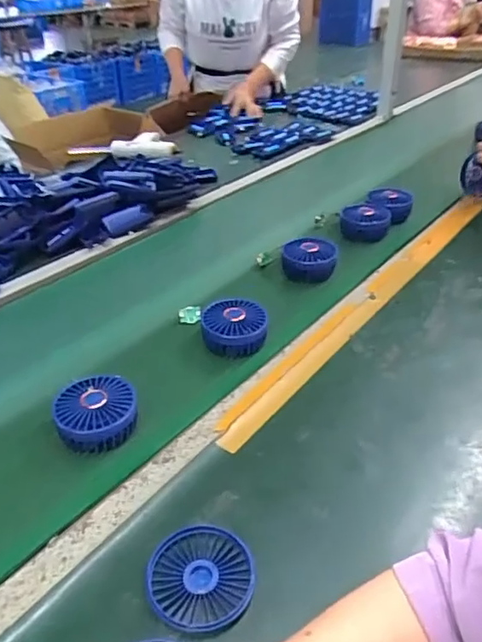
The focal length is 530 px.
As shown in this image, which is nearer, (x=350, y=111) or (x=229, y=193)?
(x=229, y=193)

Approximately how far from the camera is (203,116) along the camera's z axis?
1477 millimetres

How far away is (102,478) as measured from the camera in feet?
1.86

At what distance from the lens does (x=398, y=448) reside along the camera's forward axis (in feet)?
1.86

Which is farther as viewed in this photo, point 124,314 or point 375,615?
point 124,314

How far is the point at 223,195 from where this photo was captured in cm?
109.1

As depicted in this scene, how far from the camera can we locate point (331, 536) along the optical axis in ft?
1.61

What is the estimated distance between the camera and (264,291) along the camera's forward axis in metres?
0.84

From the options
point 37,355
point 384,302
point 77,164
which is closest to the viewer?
point 37,355

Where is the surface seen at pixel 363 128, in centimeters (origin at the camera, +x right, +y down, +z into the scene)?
(33.4, -52.4, 145.3)

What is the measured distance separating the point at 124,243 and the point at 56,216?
127 millimetres

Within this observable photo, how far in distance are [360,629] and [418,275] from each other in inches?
22.31

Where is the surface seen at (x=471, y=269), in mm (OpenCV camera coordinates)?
(358, -79, 831)

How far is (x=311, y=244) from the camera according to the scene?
2.738 ft

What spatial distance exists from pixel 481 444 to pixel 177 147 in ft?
3.12

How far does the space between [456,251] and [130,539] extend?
681 mm

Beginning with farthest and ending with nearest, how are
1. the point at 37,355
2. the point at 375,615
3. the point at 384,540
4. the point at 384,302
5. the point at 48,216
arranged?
the point at 48,216, the point at 384,302, the point at 37,355, the point at 384,540, the point at 375,615

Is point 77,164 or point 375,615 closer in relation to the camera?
point 375,615

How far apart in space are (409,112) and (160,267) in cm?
104.9

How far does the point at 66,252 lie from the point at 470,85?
1.62m

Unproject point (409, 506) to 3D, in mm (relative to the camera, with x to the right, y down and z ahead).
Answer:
(163, 180, 514)

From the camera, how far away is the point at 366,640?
337mm

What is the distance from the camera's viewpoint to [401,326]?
2.342 ft
